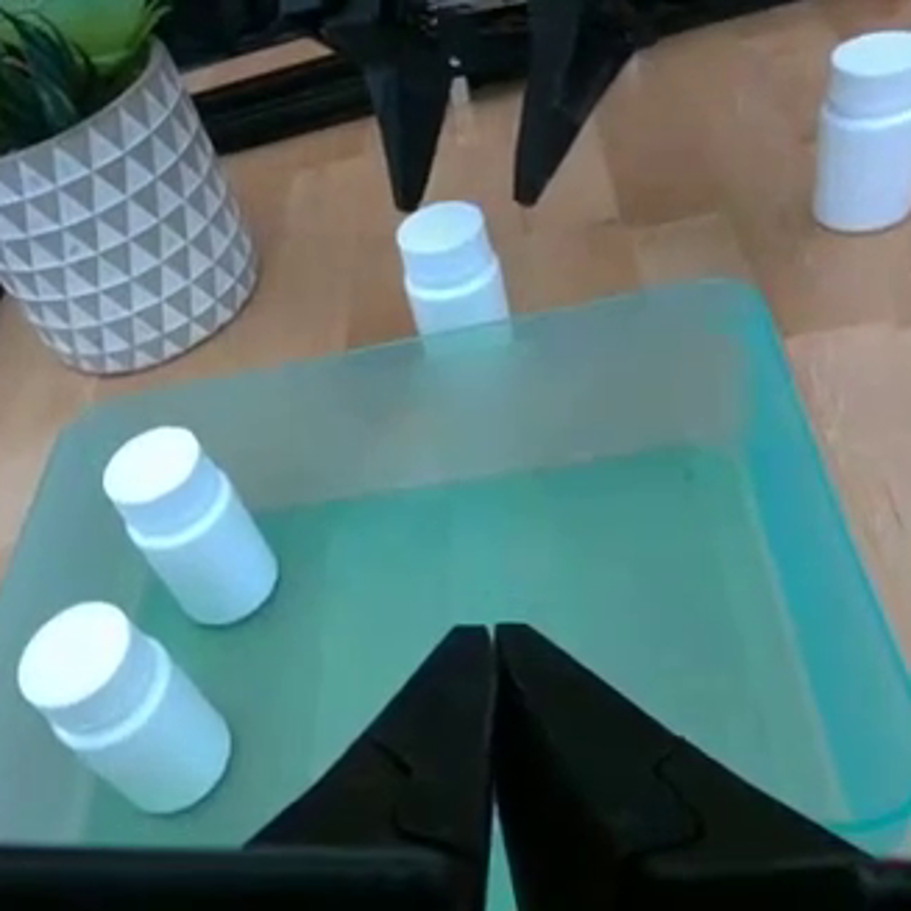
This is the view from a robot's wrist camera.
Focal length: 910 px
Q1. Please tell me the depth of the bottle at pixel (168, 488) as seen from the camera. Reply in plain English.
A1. The bottle at pixel (168, 488) is at a depth of 11.7 inches.

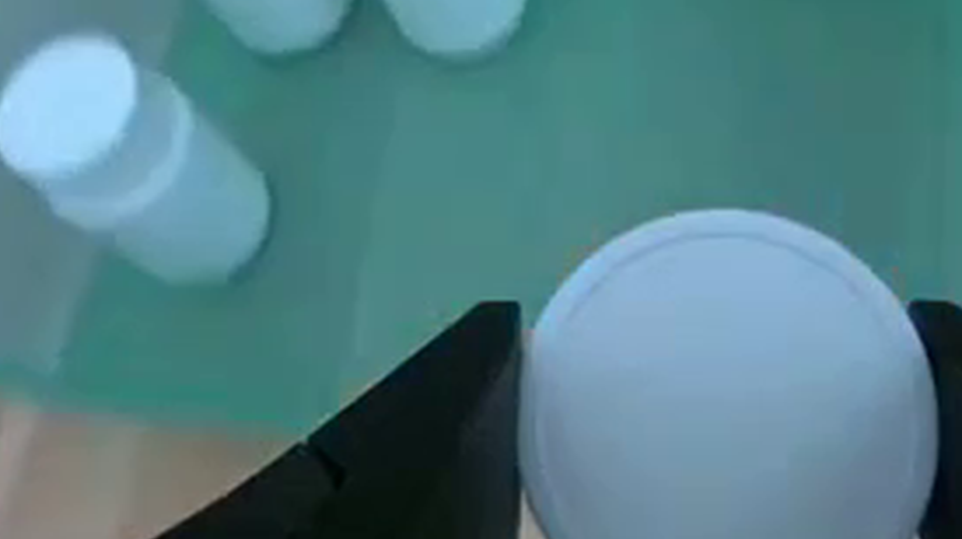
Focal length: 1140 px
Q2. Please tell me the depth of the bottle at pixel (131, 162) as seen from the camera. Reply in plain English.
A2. The bottle at pixel (131, 162) is at a depth of 10.1 inches.

